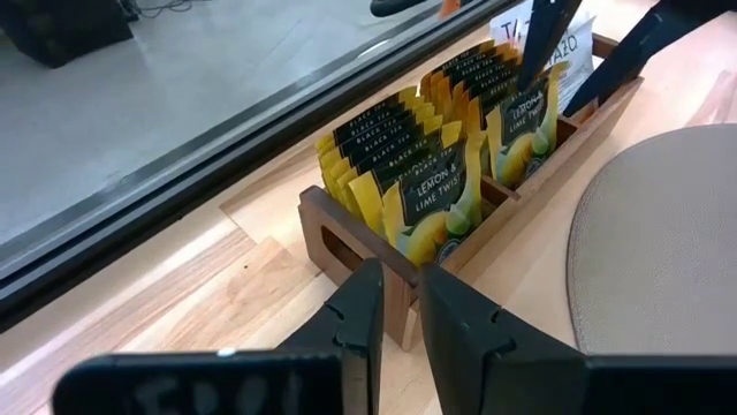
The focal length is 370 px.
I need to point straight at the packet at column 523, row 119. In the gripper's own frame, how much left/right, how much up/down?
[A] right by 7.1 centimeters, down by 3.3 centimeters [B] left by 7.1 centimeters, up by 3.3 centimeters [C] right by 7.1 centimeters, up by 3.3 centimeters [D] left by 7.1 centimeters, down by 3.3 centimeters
[C]
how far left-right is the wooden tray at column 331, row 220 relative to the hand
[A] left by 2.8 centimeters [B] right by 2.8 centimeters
[A]
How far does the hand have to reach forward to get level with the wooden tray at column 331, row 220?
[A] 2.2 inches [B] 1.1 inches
[A]
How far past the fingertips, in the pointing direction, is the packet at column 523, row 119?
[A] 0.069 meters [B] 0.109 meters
[B]
